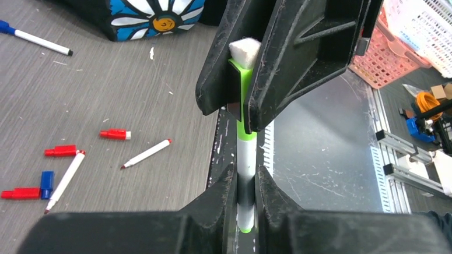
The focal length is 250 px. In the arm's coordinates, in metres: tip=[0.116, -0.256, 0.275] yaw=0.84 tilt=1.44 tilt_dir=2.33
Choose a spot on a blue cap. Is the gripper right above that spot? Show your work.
Blue cap: at (46, 174)
Where the gripper would land: (156, 240)
Offset right in the image: about -0.146 m
Offset up in the image: about 0.063 m
Image right, in the arm's axes = (cos(yaw), sin(yaw)) = (cos(0.84), sin(0.84)) = (0.667, 0.745)
Image up, in the arm's axes = (-sin(yaw), cos(yaw)) = (-0.745, 0.667)
Move = offset right * image right + offset up * image up = -0.146 * (0.667, 0.745) + 0.063 * (-0.745, 0.667) = (-0.144, -0.067) m
Goal = tip + move = (0.116, -0.256) + (-0.144, -0.067) = (-0.028, -0.323) m
Distance to move = sqrt((-0.144)^2 + (-0.067)^2) = 0.159 m
Lined up (within 0.02 m)? 0.159 >= 0.02, so no
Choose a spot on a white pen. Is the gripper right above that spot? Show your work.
White pen: at (160, 145)
Where the gripper would land: (156, 240)
Offset right in the image: about -0.021 m
Offset up in the image: about 0.140 m
Image right, in the arm's axes = (cos(yaw), sin(yaw)) = (cos(0.84), sin(0.84)) = (0.667, 0.745)
Image up, in the arm's axes = (-sin(yaw), cos(yaw)) = (-0.745, 0.667)
Move = offset right * image right + offset up * image up = -0.021 * (0.667, 0.745) + 0.140 * (-0.745, 0.667) = (-0.118, 0.078) m
Goal = tip + move = (0.116, -0.256) + (-0.118, 0.078) = (-0.002, -0.178) m
Distance to move = sqrt((-0.118)^2 + 0.078^2) = 0.141 m
Lined up (within 0.02 m)? 0.141 >= 0.02, so no
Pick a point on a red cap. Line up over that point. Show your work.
Red cap: at (62, 151)
Where the gripper would land: (156, 240)
Offset right in the image: about -0.141 m
Offset up in the image: about 0.097 m
Image right, in the arm's axes = (cos(yaw), sin(yaw)) = (cos(0.84), sin(0.84)) = (0.667, 0.745)
Image up, in the arm's axes = (-sin(yaw), cos(yaw)) = (-0.745, 0.667)
Move = offset right * image right + offset up * image up = -0.141 * (0.667, 0.745) + 0.097 * (-0.745, 0.667) = (-0.166, -0.040) m
Goal = tip + move = (0.116, -0.256) + (-0.166, -0.040) = (-0.050, -0.296) m
Distance to move = sqrt((-0.166)^2 + (-0.040)^2) = 0.171 m
Lined up to begin with (within 0.02 m)? 0.171 >= 0.02, so no
